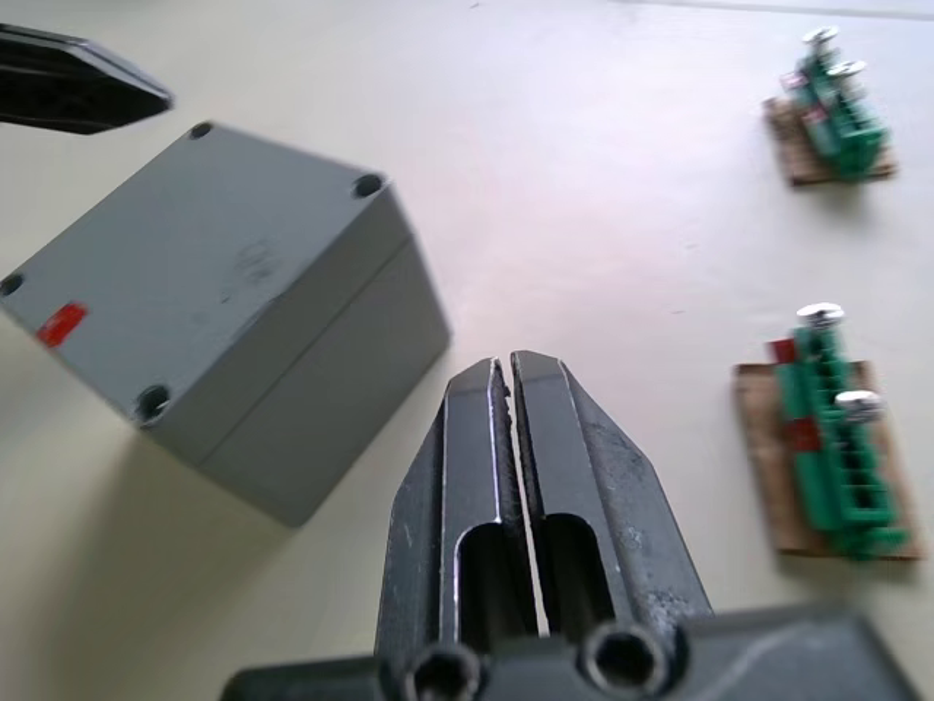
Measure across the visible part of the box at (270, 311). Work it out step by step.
Actual size ≈ 8.9 cm
Edge pixels: (118, 188), (393, 410)
Size in the image = √((393 - 118)² + (410 - 188)²) = 353 px
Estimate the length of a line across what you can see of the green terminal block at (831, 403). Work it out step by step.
Actual size ≈ 5.4 cm
Edge pixels: (812, 306), (862, 560)
Size in the image = √((862 - 812)² + (560 - 306)²) = 259 px
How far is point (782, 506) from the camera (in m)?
0.115
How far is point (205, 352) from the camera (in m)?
0.104
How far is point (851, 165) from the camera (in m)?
0.161
